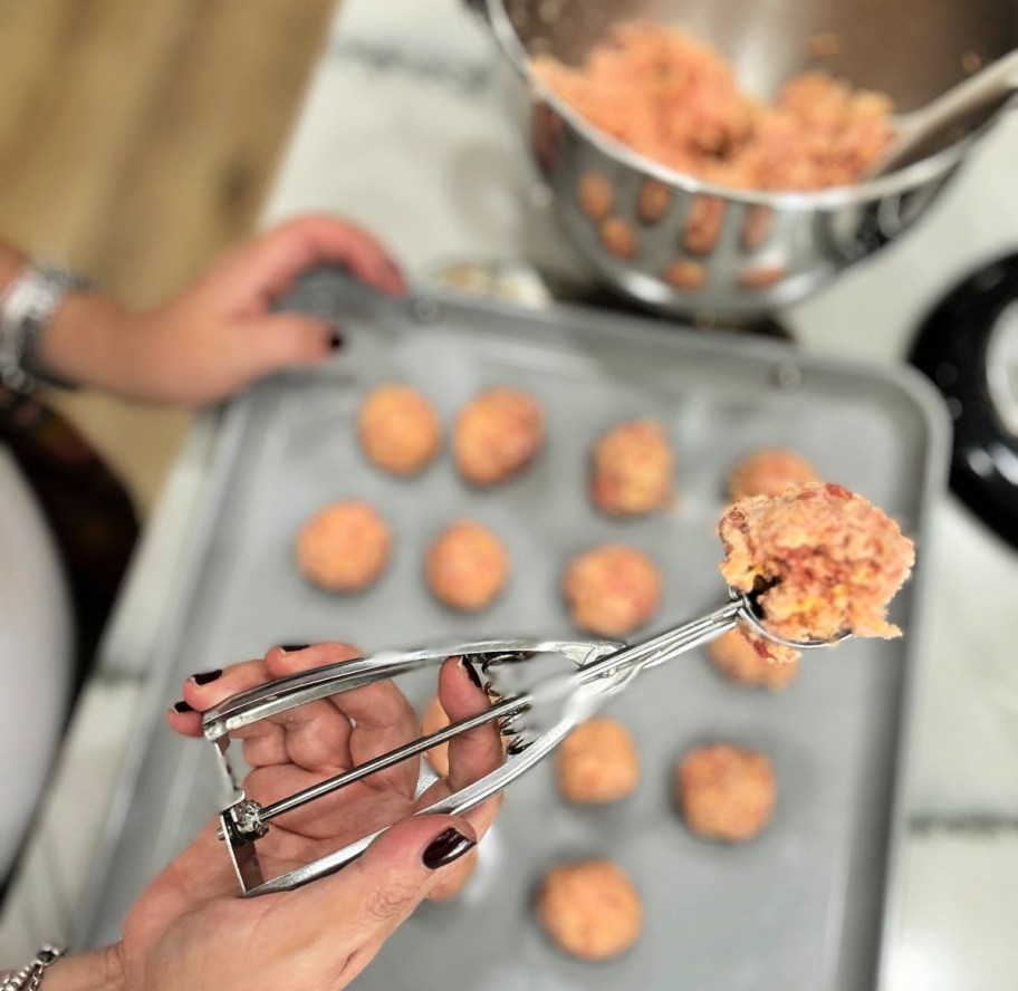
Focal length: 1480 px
Would a 80 mm slot accommodate the sausage ball located at x=816, y=560 widthwise? Answer yes or no.
Answer: Yes
How long is the metal cookie scoop, measured along its longest visible side?
Answer: ~192 mm
What is the direct line distance between the sausage ball located at x=816, y=560 and the metal cookie scoop located at x=515, y=705?
Answer: ~99 mm
What's the range from the camera to the metal cookie scoop?
Answer: ~419 mm
What is the distance between the camera and the sausage ball located at x=816, y=560?
Answer: ~436 mm
